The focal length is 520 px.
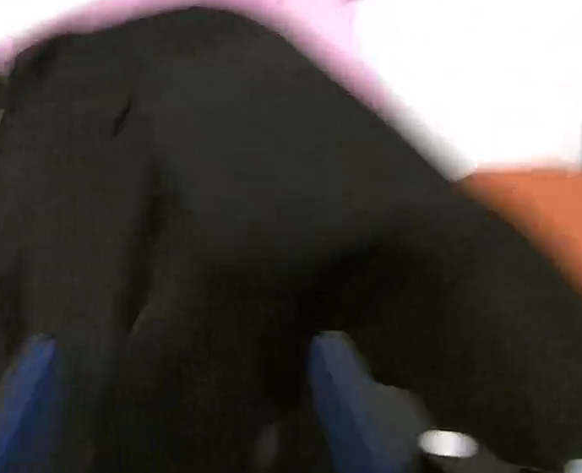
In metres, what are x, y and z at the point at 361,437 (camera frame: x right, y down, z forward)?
(0.014, 0.035, 0.088)

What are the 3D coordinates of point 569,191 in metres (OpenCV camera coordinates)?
(0.403, -0.059, 0.671)

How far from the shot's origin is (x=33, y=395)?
0.299 ft

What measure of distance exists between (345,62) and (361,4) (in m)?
0.228

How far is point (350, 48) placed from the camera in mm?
366

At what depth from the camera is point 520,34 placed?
569 millimetres

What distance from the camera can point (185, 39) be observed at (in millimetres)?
376

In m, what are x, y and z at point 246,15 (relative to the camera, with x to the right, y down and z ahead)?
(-0.029, -0.166, 0.371)

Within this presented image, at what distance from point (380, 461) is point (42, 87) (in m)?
0.430

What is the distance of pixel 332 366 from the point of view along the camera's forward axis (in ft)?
0.359

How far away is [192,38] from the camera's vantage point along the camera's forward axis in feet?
1.225

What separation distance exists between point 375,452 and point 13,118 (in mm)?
416

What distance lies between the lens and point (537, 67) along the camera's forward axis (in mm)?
600

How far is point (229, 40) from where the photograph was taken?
0.355 meters

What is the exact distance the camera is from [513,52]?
0.585 metres
